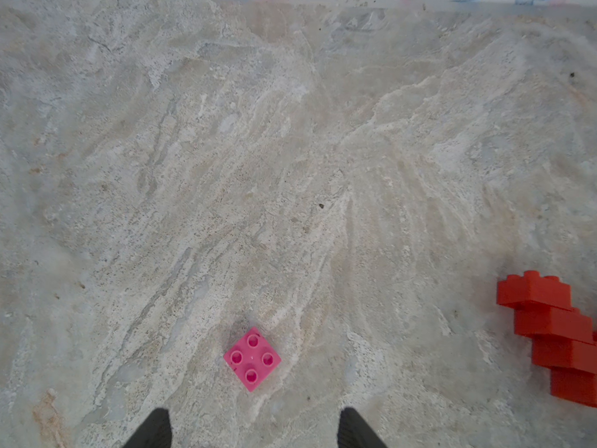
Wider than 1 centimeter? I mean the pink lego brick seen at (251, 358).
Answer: Yes
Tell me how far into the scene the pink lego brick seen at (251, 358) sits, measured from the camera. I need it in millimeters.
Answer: Approx. 214 millimeters
